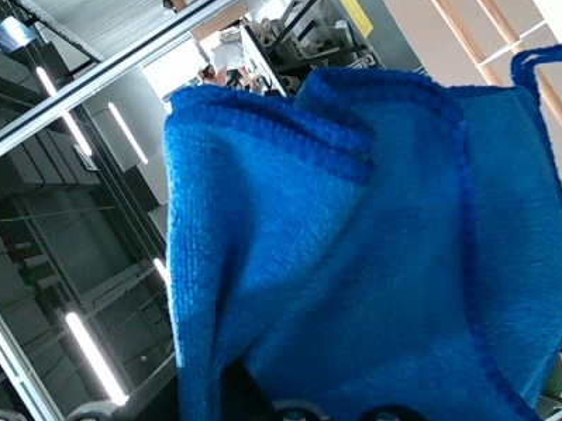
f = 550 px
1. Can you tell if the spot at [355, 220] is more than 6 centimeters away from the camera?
yes
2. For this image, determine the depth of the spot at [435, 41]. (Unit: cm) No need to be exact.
108 centimeters
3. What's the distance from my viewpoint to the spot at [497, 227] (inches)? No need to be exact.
6 inches
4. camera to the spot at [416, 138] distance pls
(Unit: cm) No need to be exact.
16 centimeters
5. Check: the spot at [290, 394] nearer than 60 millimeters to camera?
no
